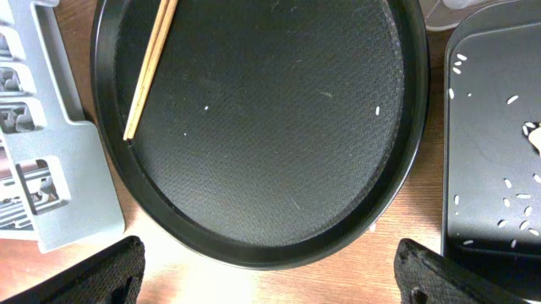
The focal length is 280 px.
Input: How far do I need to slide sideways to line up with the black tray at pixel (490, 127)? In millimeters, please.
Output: right by 164 mm
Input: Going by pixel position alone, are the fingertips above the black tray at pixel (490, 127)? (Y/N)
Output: N
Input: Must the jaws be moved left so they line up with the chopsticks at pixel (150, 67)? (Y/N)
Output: Y
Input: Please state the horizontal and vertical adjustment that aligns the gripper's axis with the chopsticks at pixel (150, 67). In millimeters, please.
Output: left by 136 mm; up by 28 mm
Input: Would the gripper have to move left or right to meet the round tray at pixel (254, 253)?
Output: left
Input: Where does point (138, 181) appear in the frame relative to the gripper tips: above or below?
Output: above
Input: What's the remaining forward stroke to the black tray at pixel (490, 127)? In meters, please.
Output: roughly 0.120 m
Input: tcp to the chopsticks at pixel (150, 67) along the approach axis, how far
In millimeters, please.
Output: roughly 252 mm
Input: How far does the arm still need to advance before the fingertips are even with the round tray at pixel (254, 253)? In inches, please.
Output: roughly 6.3 in
